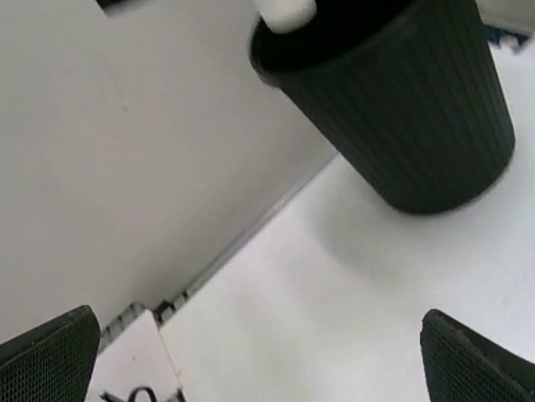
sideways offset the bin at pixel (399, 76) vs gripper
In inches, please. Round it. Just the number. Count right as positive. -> 4
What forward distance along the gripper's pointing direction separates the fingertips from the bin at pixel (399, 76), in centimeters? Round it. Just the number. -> 36
